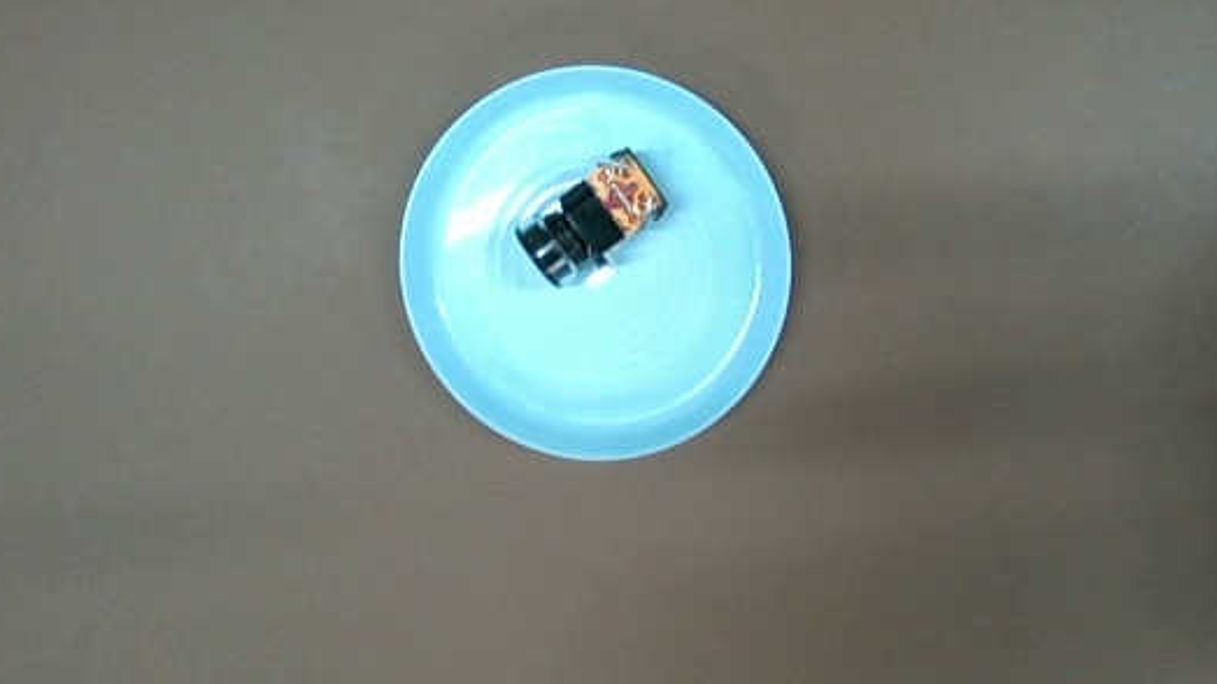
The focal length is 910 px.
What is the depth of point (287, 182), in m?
0.429
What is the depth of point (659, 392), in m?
0.452
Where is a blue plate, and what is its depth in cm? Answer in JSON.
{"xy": [610, 366], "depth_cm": 45.0}
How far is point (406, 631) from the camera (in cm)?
48.1
